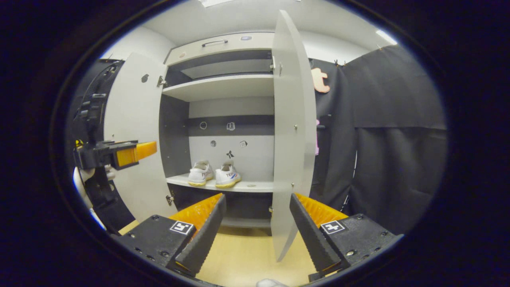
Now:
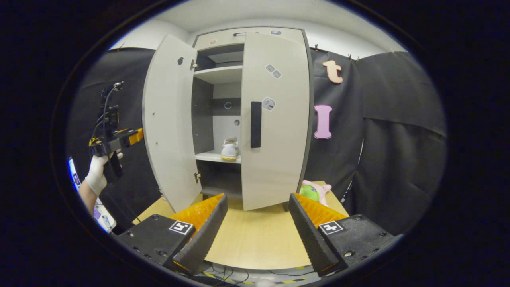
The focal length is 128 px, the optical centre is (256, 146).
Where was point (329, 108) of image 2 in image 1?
[316, 121]
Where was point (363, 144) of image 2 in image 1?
[357, 156]
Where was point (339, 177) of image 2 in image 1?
[332, 194]
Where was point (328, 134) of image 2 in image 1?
[317, 150]
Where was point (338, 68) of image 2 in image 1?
[324, 76]
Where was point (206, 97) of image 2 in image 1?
[181, 117]
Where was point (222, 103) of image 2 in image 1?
[197, 122]
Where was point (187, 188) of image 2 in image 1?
[160, 212]
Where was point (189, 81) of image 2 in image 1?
[155, 100]
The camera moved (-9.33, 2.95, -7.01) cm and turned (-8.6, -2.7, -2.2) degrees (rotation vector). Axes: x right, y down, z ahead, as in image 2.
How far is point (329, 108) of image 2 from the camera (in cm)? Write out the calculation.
In image 1: (316, 121)
Lens distortion: too large to triangulate
Depth by eye ~ 89.8 cm
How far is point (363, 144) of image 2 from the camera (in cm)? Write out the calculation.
In image 1: (357, 156)
Lens distortion: too large to triangulate
Depth by eye ~ 87.5 cm
